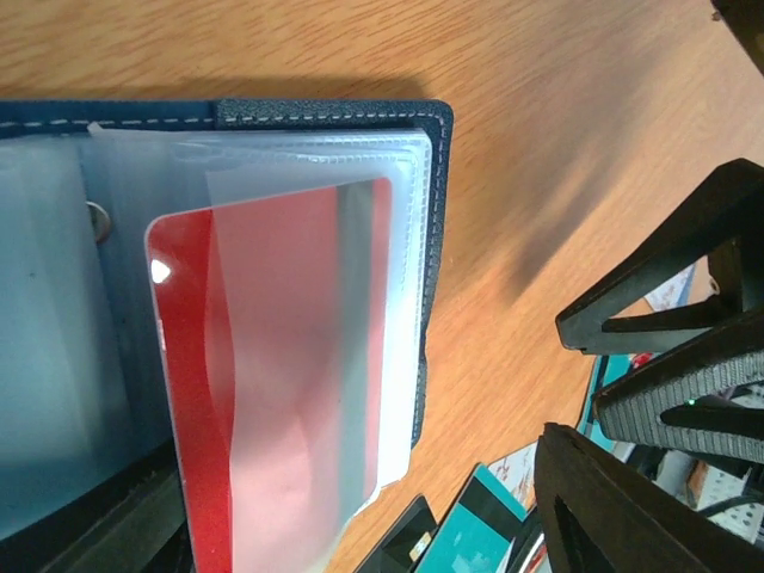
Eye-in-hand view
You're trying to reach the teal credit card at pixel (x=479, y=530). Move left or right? right
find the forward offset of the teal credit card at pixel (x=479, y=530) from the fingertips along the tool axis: 2.8 inches
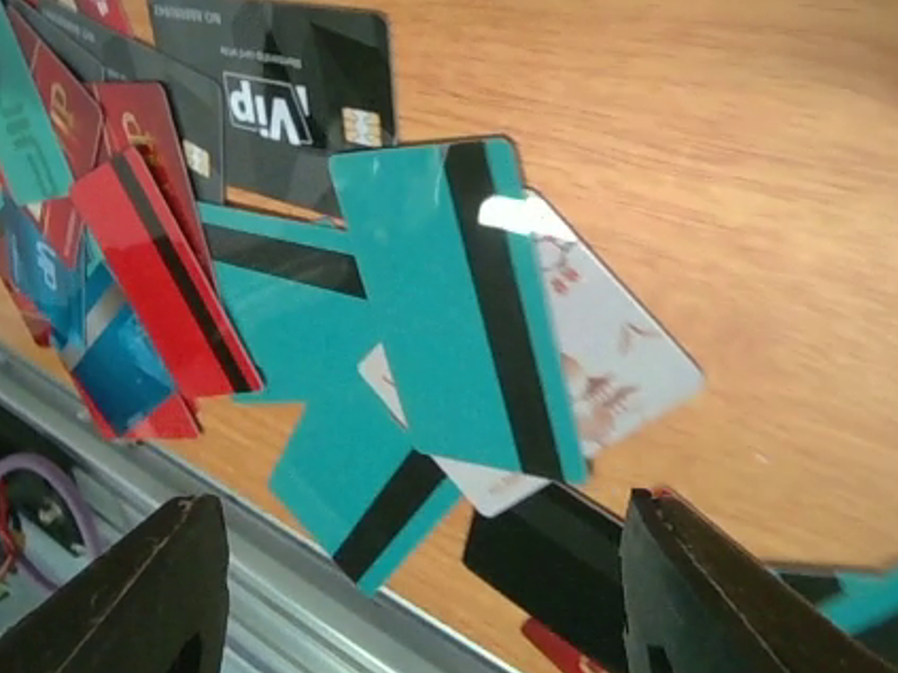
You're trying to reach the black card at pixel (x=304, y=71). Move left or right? left
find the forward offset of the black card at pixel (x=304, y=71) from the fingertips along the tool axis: 5.0 inches
